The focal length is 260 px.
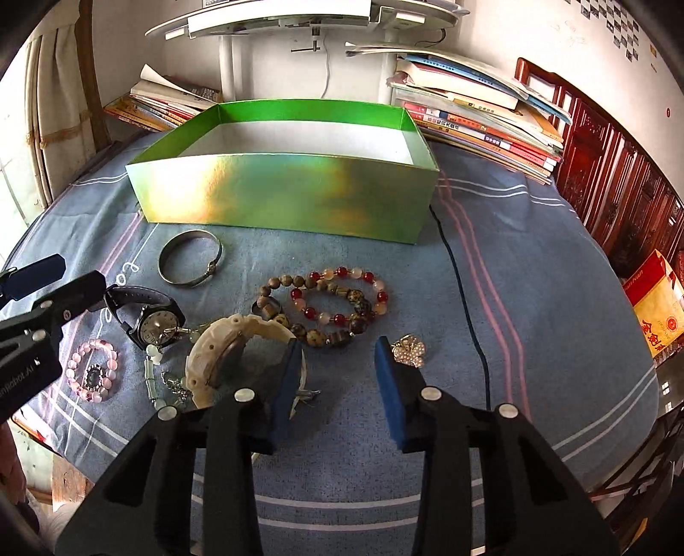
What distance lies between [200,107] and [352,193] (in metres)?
0.458

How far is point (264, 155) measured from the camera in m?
0.167

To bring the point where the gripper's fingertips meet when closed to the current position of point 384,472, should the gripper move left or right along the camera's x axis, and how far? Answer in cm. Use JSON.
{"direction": "right", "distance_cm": 2.4}

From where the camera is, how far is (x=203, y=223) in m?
0.223

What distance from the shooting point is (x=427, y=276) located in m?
0.200

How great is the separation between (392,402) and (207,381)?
87mm

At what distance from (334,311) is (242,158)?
129 mm

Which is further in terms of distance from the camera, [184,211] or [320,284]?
[184,211]

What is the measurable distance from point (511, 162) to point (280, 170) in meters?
0.407

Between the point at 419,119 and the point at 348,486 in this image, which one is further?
the point at 419,119

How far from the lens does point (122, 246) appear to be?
0.207m

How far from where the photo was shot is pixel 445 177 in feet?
0.984

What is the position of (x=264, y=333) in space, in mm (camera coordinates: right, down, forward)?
(-37, 28, 128)

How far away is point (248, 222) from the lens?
8.62 inches

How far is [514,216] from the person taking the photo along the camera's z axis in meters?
0.266

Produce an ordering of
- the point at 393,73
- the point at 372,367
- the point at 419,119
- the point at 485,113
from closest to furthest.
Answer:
1. the point at 372,367
2. the point at 485,113
3. the point at 419,119
4. the point at 393,73

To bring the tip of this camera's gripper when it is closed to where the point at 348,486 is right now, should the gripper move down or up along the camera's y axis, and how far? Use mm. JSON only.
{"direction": "down", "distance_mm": 70}

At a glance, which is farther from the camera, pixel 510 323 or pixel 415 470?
pixel 510 323

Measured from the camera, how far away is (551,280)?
205 millimetres

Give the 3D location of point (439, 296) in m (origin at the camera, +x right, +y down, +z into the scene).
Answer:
(0.076, 0.014, 0.187)

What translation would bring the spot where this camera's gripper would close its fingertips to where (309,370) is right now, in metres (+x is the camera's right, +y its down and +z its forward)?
(-0.018, 0.018, 0.019)

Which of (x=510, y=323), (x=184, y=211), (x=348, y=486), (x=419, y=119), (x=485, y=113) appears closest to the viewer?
(x=348, y=486)

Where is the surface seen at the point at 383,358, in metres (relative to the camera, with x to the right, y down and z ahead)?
(0.018, 0.031, 0.098)

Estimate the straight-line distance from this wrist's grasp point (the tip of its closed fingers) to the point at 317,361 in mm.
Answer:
30

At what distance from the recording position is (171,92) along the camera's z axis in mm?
351

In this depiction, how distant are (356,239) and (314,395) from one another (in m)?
0.133

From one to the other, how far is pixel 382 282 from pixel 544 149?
40.2 centimetres
